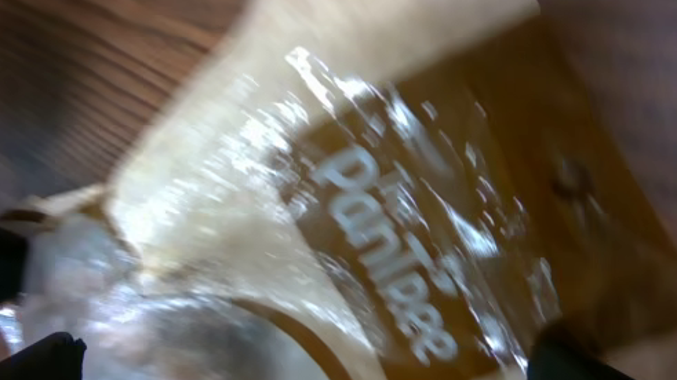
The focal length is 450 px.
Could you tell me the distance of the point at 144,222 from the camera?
0.468ft

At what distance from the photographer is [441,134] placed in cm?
10.4

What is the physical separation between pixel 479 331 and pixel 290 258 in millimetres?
52

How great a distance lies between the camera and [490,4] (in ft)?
0.317

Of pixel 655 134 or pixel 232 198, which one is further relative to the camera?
pixel 232 198

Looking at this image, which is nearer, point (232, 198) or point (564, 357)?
point (564, 357)

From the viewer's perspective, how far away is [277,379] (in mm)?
135

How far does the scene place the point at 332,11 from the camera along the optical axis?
0.111m

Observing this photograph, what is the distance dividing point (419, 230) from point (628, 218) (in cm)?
4.3

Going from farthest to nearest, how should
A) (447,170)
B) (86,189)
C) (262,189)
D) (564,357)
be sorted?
(86,189) → (262,189) → (447,170) → (564,357)

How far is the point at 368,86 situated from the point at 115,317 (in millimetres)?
120

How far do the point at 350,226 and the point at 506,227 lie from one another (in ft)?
0.125

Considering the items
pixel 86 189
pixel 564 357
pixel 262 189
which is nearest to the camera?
pixel 564 357

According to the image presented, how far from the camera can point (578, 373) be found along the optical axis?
0.261 ft

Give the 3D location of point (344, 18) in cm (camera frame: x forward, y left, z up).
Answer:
(11.0, -0.1, 4.2)

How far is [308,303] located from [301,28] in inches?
2.95

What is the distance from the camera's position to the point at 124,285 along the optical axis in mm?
149

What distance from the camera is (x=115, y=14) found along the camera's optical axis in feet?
0.471

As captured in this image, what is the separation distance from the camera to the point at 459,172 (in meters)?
0.104

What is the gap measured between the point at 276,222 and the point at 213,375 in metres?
0.059

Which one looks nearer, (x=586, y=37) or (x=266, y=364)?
(x=586, y=37)

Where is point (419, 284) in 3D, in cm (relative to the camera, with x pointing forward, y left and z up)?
(11.3, -2.0, -2.4)

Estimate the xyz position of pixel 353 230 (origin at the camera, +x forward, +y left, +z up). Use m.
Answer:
(0.118, -0.004, -0.011)
